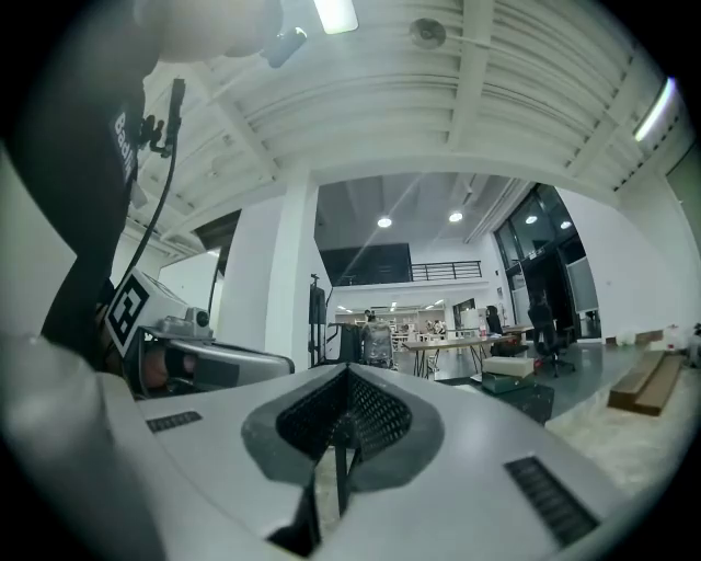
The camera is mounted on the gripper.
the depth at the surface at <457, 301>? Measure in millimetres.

approx. 6537 millimetres

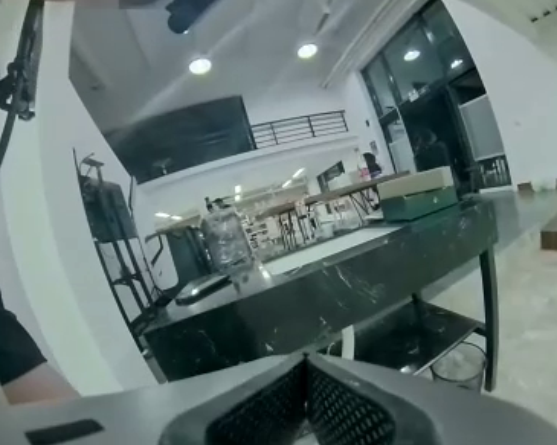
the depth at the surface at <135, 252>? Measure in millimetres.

approx. 2654 millimetres

